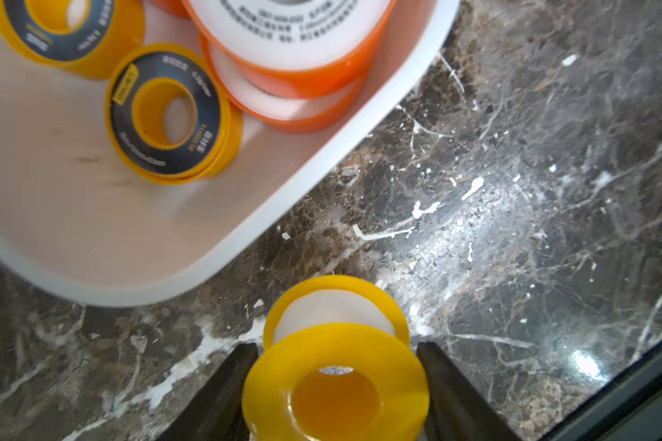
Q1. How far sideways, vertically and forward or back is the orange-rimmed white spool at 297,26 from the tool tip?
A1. 1.2 cm to the left, then 9.8 cm up, then 3.3 cm forward.

